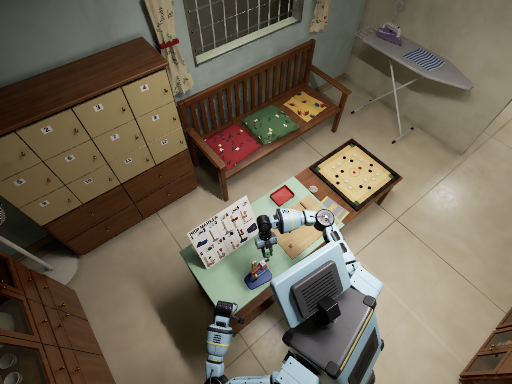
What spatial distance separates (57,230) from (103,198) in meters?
0.394

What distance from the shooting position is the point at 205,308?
242.5 cm

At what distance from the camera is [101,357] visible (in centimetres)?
213.2

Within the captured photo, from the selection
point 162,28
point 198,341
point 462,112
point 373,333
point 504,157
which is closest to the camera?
point 373,333

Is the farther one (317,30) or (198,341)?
(317,30)

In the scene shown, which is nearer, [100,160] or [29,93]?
[29,93]

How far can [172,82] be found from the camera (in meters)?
2.331

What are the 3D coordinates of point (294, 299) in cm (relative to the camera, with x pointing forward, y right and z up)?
(108.1, 14.0, -39.2)

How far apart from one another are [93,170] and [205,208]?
1128mm

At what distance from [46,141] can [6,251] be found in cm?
145.4

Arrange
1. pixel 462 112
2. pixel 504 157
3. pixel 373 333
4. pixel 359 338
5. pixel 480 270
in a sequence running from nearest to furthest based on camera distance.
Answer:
pixel 359 338, pixel 373 333, pixel 480 270, pixel 462 112, pixel 504 157

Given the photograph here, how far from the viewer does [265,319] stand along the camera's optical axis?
7.815 feet

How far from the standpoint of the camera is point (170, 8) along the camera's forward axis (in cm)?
194.5

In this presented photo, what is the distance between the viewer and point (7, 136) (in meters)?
1.566

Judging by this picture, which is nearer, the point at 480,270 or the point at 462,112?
the point at 480,270

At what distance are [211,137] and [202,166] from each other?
0.467 metres

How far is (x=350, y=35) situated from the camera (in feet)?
11.575

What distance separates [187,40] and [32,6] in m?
0.969

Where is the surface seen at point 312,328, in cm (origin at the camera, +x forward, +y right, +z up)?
(119.2, 22.7, -54.9)

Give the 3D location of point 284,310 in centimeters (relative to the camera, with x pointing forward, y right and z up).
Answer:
(108.7, 10.4, -43.4)

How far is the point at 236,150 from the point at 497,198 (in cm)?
269.4

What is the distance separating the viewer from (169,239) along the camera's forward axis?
108.53 inches

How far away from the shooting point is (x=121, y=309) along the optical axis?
7.932 ft
